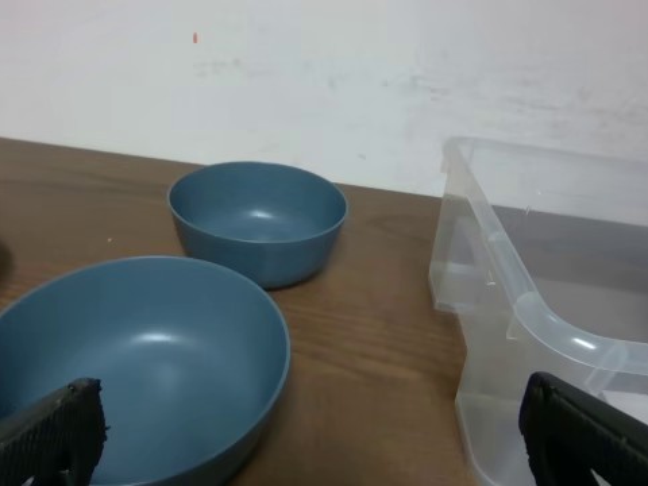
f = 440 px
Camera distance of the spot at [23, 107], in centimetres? 57.8 centimetres, roughly.
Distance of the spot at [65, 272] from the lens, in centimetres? It's 37.5 centimetres away.
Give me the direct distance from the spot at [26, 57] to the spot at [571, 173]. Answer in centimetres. I get 64.6 centimetres.
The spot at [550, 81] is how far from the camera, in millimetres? Somewhere near 529 millimetres.
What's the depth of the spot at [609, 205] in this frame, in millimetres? Looks like 412 millimetres.
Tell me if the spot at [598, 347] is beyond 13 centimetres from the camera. yes
